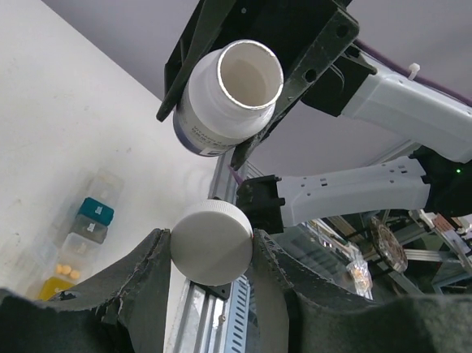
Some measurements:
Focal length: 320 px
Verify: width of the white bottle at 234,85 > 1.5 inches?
yep
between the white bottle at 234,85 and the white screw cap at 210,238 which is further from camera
the white bottle
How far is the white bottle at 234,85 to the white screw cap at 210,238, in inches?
3.5 inches
